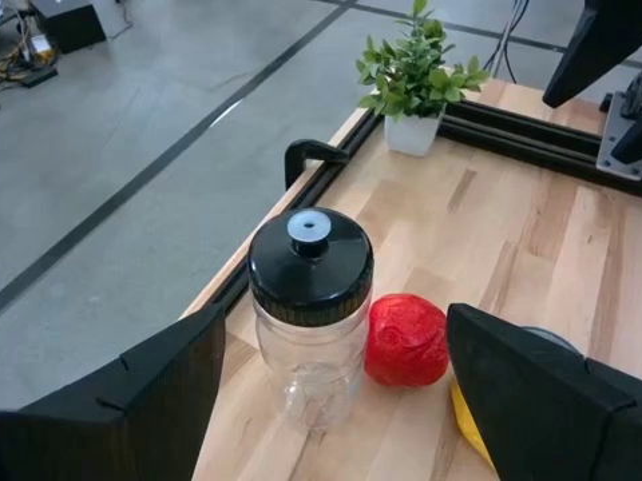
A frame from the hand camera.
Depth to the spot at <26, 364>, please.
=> 1.30 metres
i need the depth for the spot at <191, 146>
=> 1.99 metres
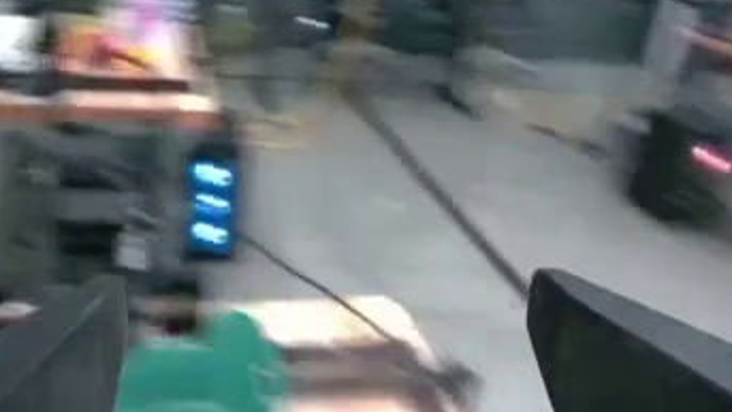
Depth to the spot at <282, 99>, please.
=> 4.63 metres
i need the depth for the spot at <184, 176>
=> 2.38 metres
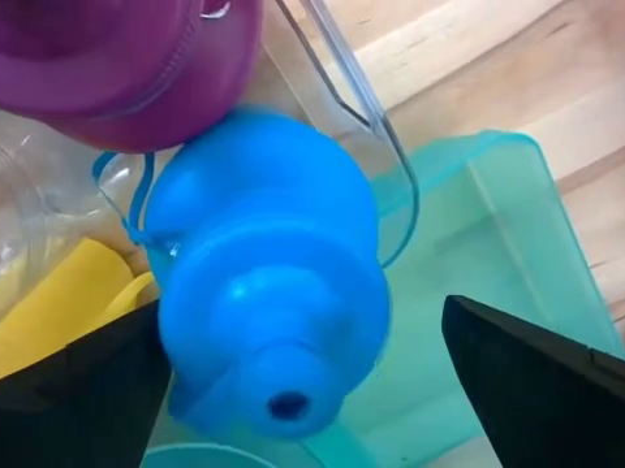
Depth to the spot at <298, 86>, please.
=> 0.24 metres
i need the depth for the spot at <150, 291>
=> 0.23 metres
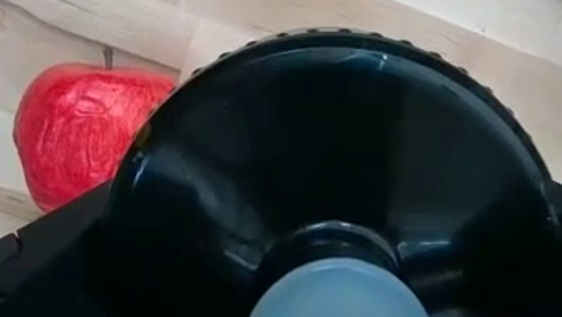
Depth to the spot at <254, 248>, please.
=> 0.08 metres
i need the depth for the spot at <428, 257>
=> 0.08 metres
